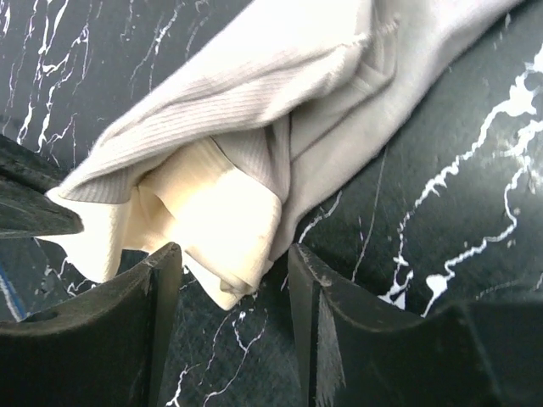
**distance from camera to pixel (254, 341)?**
182 mm.

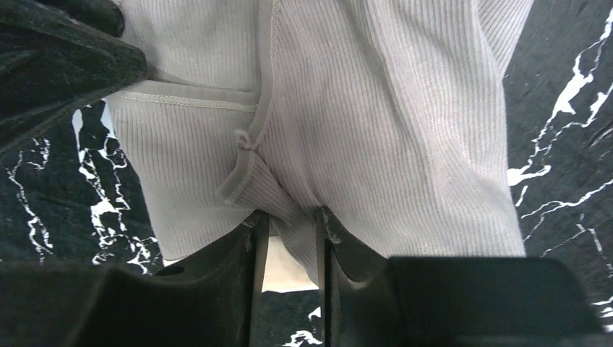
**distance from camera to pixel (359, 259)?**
83 mm.

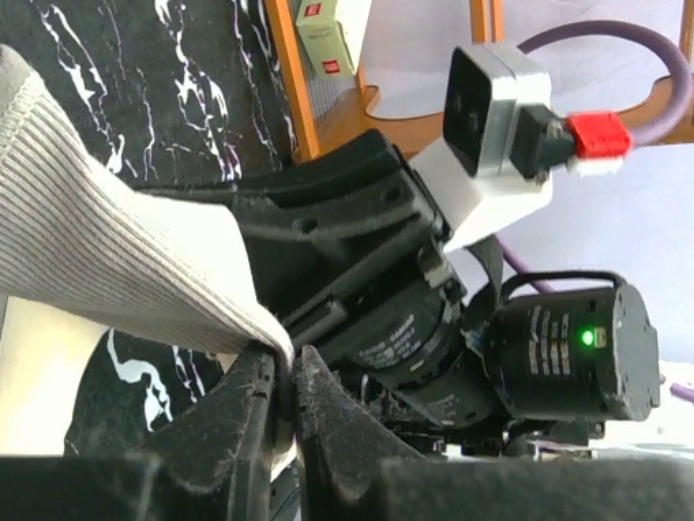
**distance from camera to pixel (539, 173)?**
228 mm.

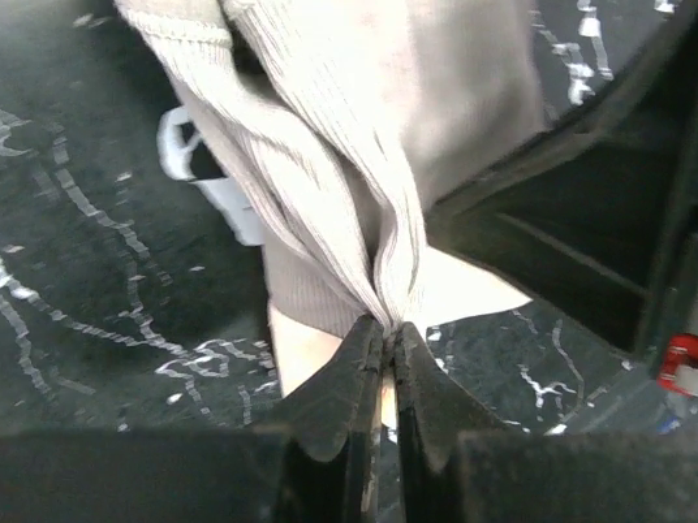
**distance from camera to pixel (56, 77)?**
142 mm.

